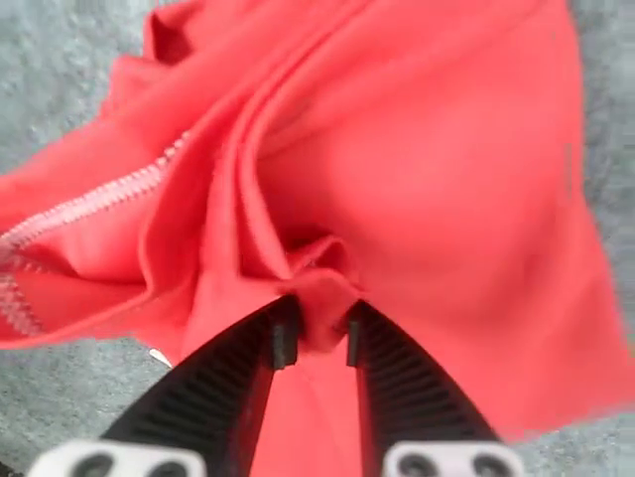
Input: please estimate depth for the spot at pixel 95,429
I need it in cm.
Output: About 21.4 centimeters.
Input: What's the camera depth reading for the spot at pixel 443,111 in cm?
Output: Roughly 11.8 centimeters.
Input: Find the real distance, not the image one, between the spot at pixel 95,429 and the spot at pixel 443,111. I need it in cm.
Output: It comes to 21.1 centimeters.
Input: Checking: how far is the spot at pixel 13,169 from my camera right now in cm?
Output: 14.1 centimeters from the camera.
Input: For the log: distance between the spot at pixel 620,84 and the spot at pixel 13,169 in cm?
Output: Best guess: 17.7 centimeters.
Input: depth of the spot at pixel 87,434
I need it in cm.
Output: 21.6 centimeters.
